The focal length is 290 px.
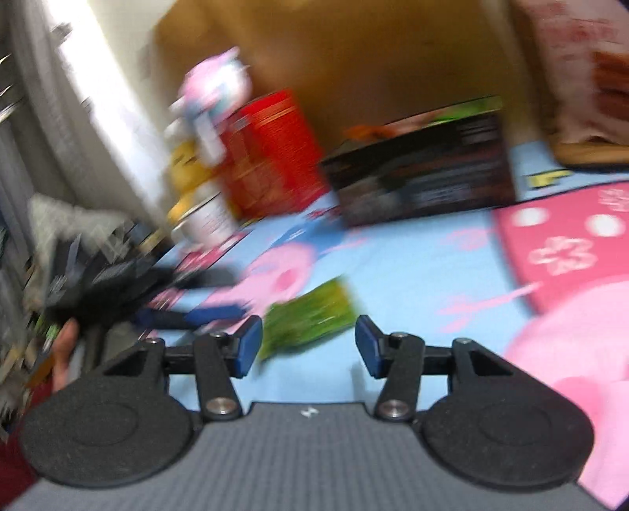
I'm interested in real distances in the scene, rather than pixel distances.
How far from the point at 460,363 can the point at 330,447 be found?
0.160 feet

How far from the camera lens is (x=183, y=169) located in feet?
1.896

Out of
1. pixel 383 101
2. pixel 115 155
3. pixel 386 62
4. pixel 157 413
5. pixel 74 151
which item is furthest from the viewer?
pixel 74 151

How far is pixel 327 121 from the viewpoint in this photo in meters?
0.488

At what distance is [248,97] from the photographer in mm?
544

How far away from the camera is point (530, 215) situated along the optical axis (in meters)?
0.187

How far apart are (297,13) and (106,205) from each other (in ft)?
3.657

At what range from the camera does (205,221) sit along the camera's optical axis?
1.789 feet

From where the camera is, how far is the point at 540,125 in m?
0.281

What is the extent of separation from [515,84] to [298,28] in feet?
1.138

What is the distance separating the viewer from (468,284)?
174 millimetres

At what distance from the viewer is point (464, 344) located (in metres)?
0.082

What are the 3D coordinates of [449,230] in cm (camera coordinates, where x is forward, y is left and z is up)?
(23.3, -12.3, 1.8)

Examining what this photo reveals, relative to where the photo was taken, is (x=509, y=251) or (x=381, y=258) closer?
(x=509, y=251)

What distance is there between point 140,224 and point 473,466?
973mm

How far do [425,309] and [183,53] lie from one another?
715 millimetres

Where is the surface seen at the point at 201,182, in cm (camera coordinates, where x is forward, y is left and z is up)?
(59.5, 23.0, 15.0)

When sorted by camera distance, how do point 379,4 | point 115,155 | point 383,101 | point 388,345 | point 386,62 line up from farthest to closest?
point 115,155 → point 383,101 → point 386,62 → point 379,4 → point 388,345

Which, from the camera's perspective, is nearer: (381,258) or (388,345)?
(388,345)

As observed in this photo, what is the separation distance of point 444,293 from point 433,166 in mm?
118

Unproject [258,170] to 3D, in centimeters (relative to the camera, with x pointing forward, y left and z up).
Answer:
(48.2, 8.3, 13.7)

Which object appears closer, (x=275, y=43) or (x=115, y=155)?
(x=275, y=43)

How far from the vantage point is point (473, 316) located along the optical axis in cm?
15.3
